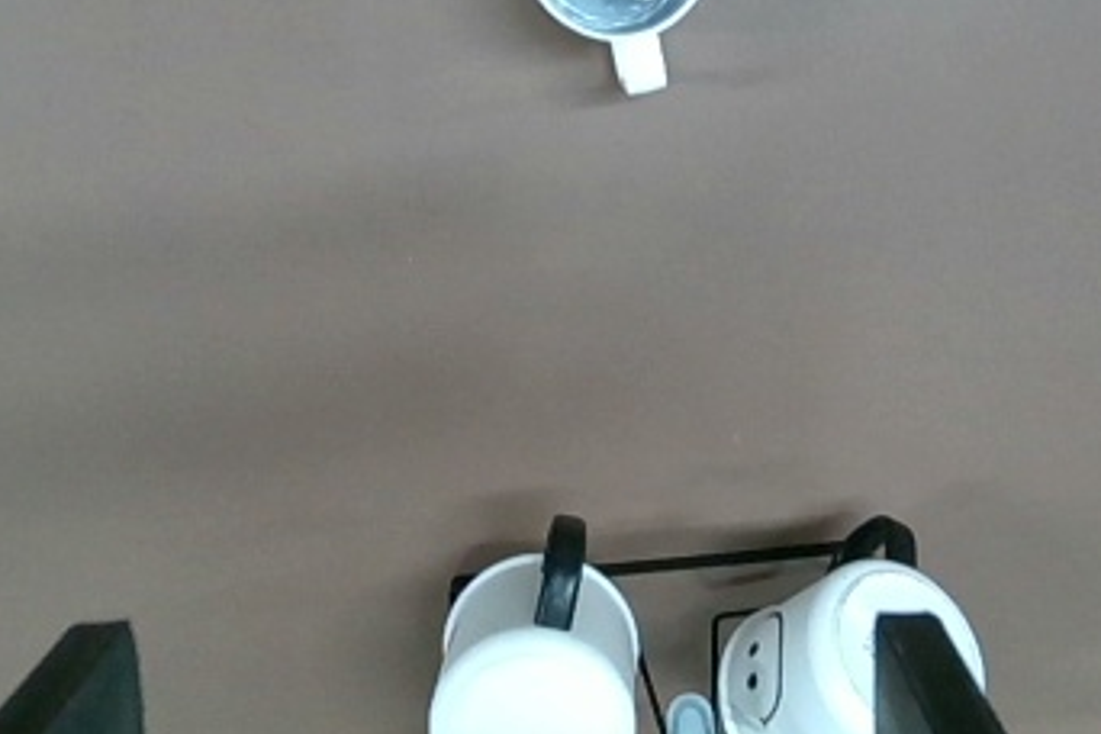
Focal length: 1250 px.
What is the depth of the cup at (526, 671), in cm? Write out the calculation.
Actual size ~ 7.9 cm
Endpoints: (444, 669), (633, 675)
Apparent size = sqrt((633 - 444)**2 + (675 - 669)**2) = 189 px
Distance from the camera = focal length * actual size / apparent size = 1250 * 7.9 / 189 = 52.2 cm
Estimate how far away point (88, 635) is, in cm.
14.2
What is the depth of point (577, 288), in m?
0.644
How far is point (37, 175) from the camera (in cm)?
63.3
